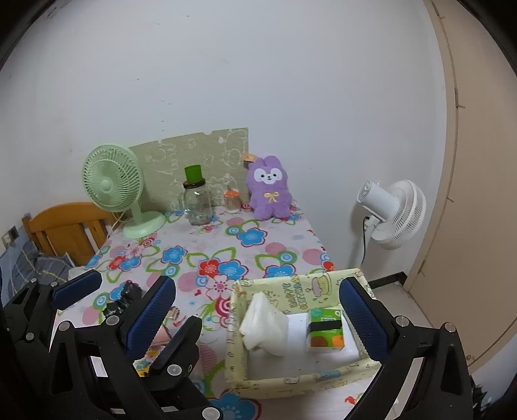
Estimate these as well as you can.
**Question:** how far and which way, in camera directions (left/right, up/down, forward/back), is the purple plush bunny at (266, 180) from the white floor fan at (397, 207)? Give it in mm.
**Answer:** 484 mm to the left, 80 mm up, 18 mm forward

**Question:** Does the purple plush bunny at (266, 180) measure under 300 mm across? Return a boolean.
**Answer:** true

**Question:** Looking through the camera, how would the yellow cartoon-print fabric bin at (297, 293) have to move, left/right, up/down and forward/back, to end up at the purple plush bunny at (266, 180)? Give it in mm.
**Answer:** 29 mm to the left, 238 mm up, 335 mm forward

